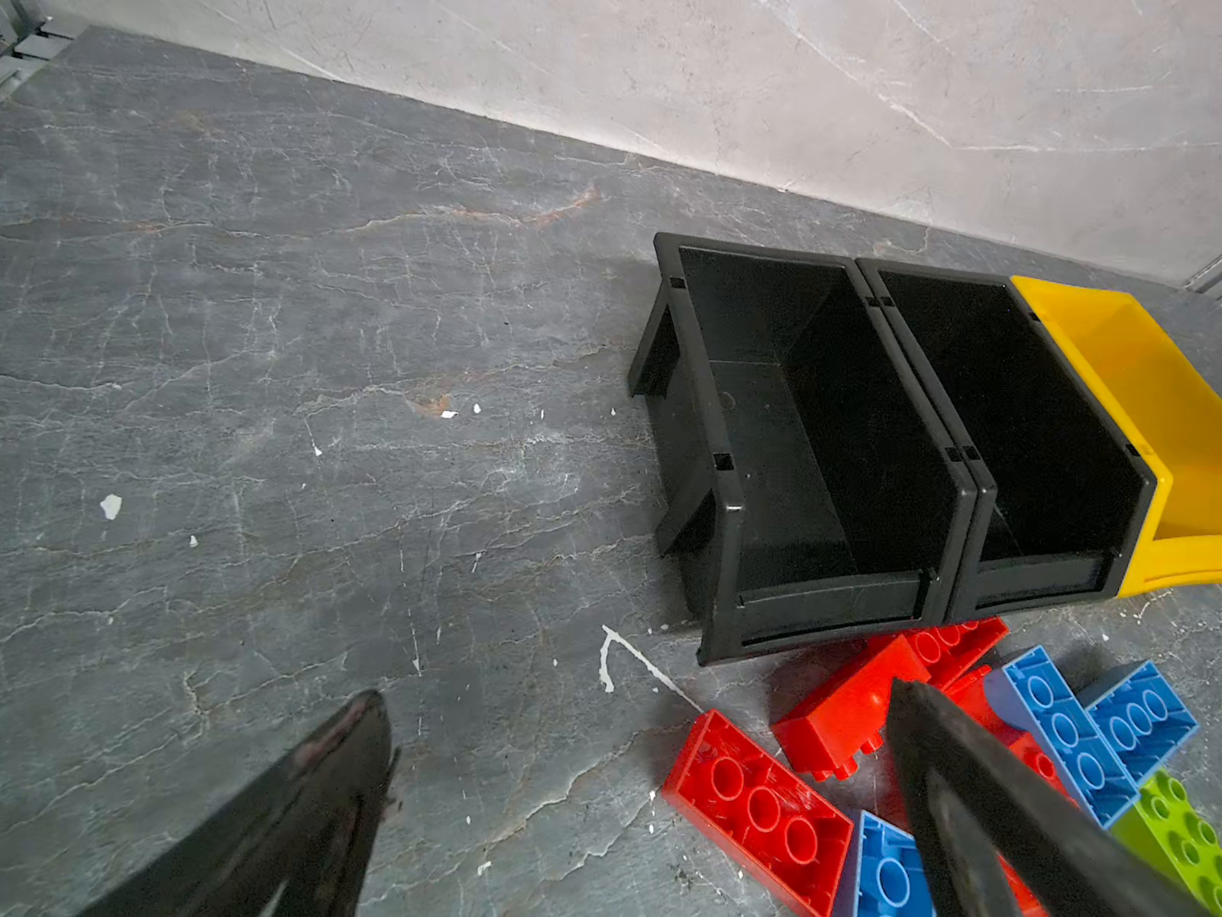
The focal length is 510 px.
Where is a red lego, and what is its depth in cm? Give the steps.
Position in the image: (782, 832)
Endpoints: (730, 857), (796, 776)
Span in pixels = √((796 − 730)² + (857 − 776)²) = 104 px
Actual span ≈ 3.6 cm
Distance from the camera = focal length × actual span / span in pixels = 510 × 3.6 / 104 = 17.7 cm
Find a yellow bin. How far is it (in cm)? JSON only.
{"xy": [1220, 475], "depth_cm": 31.8}
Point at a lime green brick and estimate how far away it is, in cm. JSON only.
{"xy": [1164, 832], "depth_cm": 23.3}
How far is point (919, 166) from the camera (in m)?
0.508
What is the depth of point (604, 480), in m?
0.267
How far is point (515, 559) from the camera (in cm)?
23.4
